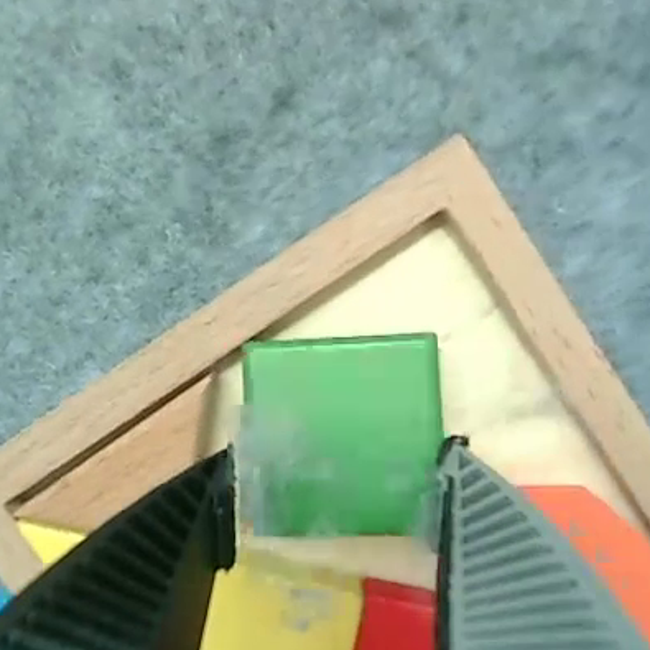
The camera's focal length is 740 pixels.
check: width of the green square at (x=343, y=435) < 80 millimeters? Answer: Yes
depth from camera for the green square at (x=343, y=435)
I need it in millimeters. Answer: Close to 123 millimeters.
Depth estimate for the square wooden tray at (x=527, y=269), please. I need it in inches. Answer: Somewhere near 5.2 inches.
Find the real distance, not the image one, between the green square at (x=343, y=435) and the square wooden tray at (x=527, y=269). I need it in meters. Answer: 0.045 meters or so.
